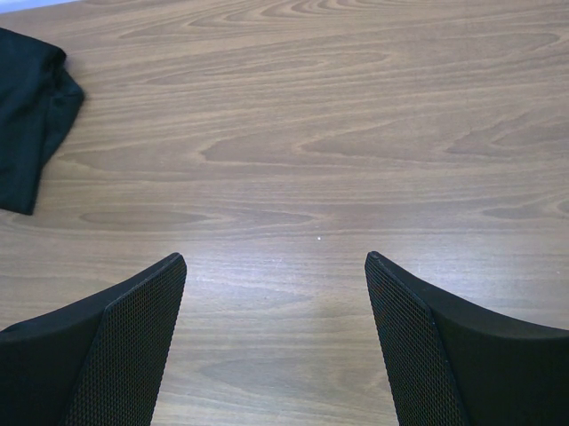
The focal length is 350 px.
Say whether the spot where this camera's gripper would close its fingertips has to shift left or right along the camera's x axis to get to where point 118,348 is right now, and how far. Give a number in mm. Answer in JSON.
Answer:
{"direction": "left", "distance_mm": 39}

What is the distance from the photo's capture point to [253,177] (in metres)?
0.351

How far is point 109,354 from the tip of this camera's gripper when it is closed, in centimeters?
7.4

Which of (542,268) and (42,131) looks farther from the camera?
(42,131)

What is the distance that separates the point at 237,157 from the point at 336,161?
102mm

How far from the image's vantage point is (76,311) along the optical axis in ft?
0.285

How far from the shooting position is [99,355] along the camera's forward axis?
0.275 ft

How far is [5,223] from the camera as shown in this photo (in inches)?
16.10

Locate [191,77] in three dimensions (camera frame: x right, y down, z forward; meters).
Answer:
(-0.109, -0.158, 0.398)

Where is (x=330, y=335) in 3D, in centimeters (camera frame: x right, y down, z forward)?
(3.7, 10.3, 29.9)

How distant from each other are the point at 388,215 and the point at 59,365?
280 millimetres

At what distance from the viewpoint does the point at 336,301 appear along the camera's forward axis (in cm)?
30.5

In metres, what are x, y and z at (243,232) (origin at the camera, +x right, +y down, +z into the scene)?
(-0.043, 0.017, 0.339)

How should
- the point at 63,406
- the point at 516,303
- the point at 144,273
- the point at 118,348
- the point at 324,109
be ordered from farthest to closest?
the point at 324,109, the point at 516,303, the point at 144,273, the point at 118,348, the point at 63,406

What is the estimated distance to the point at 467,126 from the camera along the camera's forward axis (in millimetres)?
315

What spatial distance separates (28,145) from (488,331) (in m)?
0.508

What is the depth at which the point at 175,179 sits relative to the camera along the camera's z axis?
0.371 metres

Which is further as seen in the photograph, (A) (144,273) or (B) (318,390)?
(B) (318,390)

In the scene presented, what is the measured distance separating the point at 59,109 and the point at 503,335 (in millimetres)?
502

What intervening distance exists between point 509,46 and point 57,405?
16.16 inches

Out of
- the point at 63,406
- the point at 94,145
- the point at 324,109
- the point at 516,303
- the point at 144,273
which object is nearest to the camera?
the point at 63,406

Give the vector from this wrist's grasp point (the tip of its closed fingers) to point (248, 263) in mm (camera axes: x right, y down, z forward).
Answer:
(-30, 26, 182)

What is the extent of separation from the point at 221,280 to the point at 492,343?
29.4 centimetres

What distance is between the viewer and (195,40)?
41.1 cm

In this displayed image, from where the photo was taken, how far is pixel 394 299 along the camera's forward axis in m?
0.112

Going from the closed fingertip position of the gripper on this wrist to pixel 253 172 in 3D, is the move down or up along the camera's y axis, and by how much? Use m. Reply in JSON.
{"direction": "up", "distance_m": 0.062}

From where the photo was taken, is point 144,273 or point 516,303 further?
point 516,303
